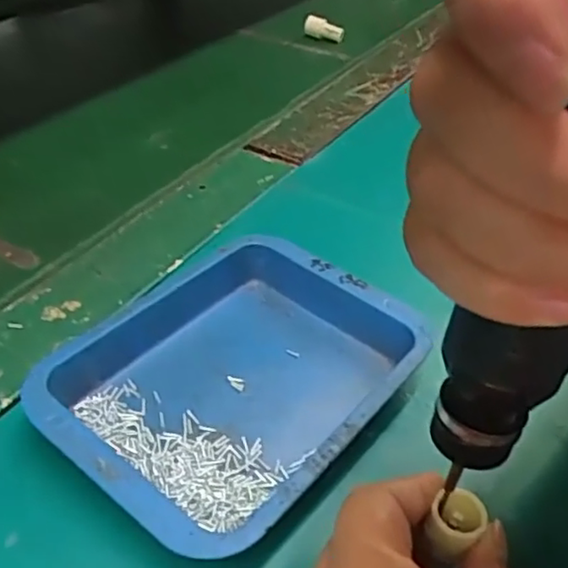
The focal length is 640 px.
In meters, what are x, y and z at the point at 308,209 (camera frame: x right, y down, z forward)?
(0.016, -0.048, 0.413)

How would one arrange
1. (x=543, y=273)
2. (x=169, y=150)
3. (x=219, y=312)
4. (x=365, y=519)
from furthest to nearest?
(x=169, y=150) > (x=219, y=312) > (x=365, y=519) > (x=543, y=273)

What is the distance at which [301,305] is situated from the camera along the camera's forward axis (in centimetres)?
33.4

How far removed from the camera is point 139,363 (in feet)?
0.97

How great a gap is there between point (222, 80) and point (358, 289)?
0.42 m

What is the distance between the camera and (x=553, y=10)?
10.3 centimetres

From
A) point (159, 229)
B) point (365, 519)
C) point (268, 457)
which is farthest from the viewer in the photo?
point (159, 229)

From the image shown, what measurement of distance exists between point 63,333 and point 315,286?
0.416 feet

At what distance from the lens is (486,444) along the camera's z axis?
0.18 metres

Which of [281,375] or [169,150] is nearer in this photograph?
[281,375]

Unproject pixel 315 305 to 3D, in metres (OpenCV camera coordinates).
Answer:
(0.016, 0.011, 0.330)

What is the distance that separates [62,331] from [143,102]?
312mm

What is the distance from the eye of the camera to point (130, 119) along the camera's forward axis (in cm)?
54.8

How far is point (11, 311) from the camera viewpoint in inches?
12.65

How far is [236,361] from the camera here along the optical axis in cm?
30.4

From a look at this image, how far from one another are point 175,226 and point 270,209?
2.45 inches

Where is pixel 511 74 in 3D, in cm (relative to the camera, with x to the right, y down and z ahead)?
(3.9, -3.6, 11.1)

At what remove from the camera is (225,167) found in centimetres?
44.3

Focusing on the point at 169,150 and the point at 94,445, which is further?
the point at 169,150

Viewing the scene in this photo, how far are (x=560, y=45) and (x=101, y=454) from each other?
20.3 cm

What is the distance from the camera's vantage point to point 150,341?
1.007 feet

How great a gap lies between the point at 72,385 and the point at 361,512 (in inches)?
5.86

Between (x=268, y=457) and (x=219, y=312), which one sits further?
(x=219, y=312)
